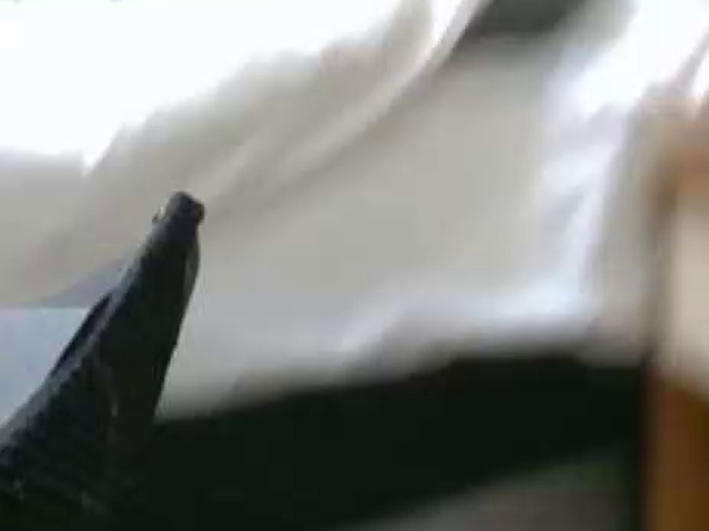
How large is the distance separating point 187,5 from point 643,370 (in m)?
0.550

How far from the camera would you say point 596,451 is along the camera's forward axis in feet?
2.650

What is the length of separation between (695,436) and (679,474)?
37 millimetres

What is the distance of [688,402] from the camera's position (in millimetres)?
784

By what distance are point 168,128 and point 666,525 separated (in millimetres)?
617

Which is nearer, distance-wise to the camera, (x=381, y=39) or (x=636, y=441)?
(x=381, y=39)

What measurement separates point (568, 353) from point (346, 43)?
1.140 feet

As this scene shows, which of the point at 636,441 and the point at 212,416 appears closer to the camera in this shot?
the point at 212,416

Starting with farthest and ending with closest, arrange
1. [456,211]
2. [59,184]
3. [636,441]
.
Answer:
[636,441], [456,211], [59,184]

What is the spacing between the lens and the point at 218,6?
0.589m

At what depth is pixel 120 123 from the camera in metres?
0.528

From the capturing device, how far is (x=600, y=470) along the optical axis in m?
0.816

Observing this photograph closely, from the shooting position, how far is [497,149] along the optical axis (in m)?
0.682

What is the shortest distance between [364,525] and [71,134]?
0.356 meters

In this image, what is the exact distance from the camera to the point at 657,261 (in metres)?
0.749

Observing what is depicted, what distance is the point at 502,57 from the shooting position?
705mm

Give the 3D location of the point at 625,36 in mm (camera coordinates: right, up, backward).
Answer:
(296, 189, -783)

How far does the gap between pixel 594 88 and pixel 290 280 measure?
33.4 cm

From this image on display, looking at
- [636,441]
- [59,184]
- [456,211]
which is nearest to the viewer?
[59,184]

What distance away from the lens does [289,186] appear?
23.52 inches

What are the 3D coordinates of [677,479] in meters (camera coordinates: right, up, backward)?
(0.361, -0.180, -0.797)

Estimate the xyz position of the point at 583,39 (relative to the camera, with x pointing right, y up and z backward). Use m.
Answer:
(0.259, 0.192, -0.816)

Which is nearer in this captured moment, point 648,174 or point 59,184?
point 59,184
